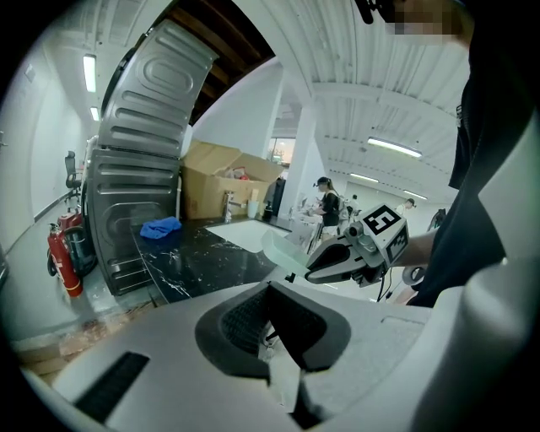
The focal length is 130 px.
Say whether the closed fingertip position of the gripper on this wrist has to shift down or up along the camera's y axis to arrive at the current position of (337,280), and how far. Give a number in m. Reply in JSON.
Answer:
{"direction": "down", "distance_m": 0.059}

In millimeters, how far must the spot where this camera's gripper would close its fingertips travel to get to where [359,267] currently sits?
156

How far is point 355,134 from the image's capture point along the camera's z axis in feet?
8.117

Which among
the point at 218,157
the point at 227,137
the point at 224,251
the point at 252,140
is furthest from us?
the point at 227,137

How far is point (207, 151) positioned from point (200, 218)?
0.508 m

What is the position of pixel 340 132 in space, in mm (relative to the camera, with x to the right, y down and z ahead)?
(1816, -2145, 2676)

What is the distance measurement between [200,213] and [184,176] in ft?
0.990

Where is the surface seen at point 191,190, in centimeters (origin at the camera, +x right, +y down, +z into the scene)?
(-50.9, -17.2, 75.3)

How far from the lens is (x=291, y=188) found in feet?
6.711

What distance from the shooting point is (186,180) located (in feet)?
2.500

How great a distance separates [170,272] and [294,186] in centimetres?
200.1

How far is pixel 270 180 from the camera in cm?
115.8

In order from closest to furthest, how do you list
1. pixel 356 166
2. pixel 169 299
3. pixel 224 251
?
pixel 169 299 → pixel 224 251 → pixel 356 166

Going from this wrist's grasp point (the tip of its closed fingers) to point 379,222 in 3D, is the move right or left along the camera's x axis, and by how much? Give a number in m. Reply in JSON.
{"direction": "right", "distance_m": 0.179}

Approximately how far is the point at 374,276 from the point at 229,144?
5.942 feet

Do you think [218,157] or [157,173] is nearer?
[157,173]

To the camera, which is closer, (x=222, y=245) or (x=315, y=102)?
(x=222, y=245)

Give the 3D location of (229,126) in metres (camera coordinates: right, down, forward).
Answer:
(-0.548, -1.224, 1.471)

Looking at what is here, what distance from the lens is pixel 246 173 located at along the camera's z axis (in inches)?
47.98

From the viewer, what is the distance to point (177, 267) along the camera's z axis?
0.830ft

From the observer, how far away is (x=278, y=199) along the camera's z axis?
7.485 feet

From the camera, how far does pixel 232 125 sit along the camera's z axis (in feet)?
4.755

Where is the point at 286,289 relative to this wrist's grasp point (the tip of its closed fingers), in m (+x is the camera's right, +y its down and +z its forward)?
(0.006, 0.006, -0.017)

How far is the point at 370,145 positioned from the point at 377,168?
4.951ft

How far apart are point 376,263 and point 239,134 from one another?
5.782 ft

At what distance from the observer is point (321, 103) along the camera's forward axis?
1863mm

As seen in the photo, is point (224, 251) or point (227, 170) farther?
point (227, 170)
